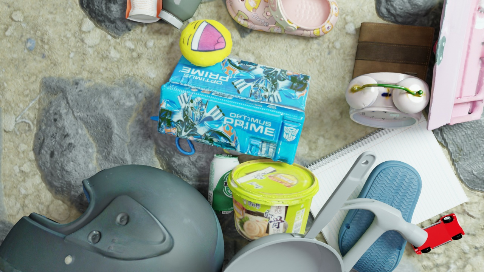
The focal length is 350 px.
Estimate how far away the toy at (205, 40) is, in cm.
61.1
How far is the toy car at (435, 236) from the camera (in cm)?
59.2
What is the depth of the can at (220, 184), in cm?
62.0
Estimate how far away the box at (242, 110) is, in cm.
59.0
